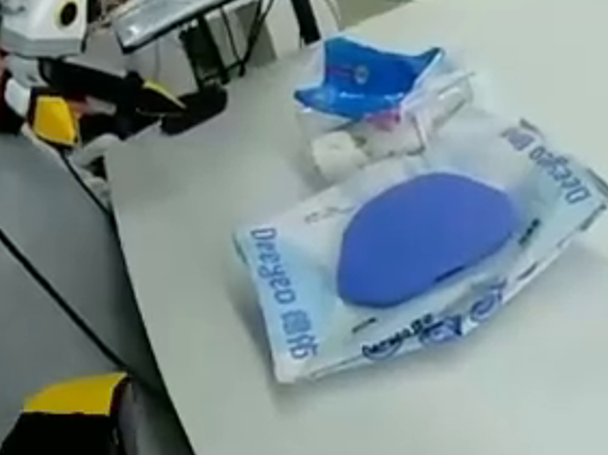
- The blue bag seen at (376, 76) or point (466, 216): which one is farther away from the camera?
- the blue bag seen at (376, 76)
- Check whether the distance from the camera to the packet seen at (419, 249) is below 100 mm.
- nope
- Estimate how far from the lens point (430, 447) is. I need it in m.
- 0.200 m
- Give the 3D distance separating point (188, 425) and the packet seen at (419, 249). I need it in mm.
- 174 mm
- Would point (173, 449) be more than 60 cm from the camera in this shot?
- nope
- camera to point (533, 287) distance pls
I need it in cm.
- 24.5 cm
